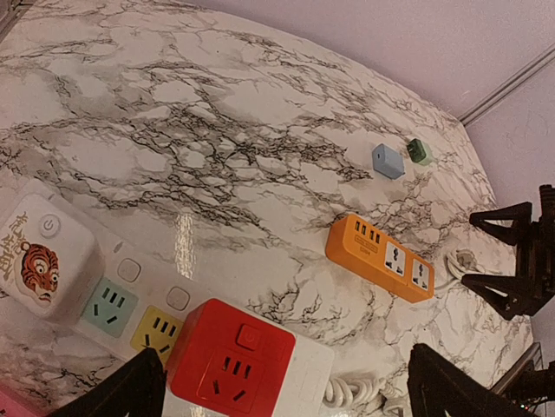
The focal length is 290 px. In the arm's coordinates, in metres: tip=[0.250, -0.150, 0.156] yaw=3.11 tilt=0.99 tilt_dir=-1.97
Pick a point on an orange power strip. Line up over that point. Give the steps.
Orange power strip: at (361, 248)
Spot straight below the gripper: (230, 361)
Error right in the image ≈ 0.157 m
Error up in the image ≈ 0.110 m
Image right, in the arm's axes = (cos(yaw), sin(yaw)) = (cos(3.11), sin(3.11)) = (-1.000, 0.032)
Image up, in the arm's axes = (-sin(yaw), cos(yaw)) = (-0.032, -1.000)
Move = error right · image right + error up · image up = 0.157 · (-1.000, 0.032) + 0.110 · (-0.032, -1.000) = (-0.161, -0.105) m
Target = tip + move = (0.250, -0.150) + (-0.161, -0.105) = (0.089, -0.255) m
Length of the move = √((-0.161)² + (-0.105)²) = 0.192 m
Already lined up (within 0.02 m)? 0.192 ≥ 0.02, so no
